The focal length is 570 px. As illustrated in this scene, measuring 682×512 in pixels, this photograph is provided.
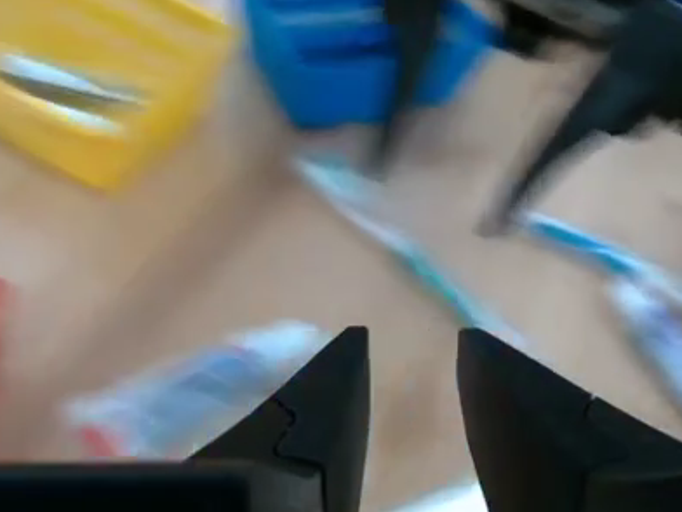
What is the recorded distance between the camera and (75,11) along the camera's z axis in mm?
348

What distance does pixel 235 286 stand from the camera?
28.5cm

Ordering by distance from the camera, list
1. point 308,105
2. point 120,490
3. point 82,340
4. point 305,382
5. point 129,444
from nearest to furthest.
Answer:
point 120,490, point 305,382, point 129,444, point 82,340, point 308,105

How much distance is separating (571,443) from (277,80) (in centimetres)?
31.7

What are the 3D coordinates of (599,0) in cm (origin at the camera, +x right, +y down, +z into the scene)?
(8.3, -8.1, 17.5)

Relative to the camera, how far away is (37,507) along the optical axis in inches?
1.40

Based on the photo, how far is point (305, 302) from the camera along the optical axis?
11.36 inches

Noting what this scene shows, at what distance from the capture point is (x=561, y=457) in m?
0.061

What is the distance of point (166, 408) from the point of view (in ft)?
0.767

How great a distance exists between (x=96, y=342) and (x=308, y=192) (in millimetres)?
140

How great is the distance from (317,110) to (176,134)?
0.086 m

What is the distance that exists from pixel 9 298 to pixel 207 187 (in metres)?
0.111

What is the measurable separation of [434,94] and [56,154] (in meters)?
0.243

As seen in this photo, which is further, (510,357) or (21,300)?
(21,300)

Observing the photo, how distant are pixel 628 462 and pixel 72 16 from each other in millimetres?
390

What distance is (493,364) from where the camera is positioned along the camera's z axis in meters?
0.085

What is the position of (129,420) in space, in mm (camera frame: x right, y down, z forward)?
(-85, 67, 231)

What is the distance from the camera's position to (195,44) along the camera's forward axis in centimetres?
32.8

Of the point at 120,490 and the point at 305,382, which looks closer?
the point at 120,490

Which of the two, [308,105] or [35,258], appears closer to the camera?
[35,258]

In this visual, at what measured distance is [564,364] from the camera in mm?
298

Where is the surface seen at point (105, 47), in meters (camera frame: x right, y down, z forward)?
(-0.145, -0.128, 0.352)

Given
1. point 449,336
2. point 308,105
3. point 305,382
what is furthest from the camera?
point 308,105
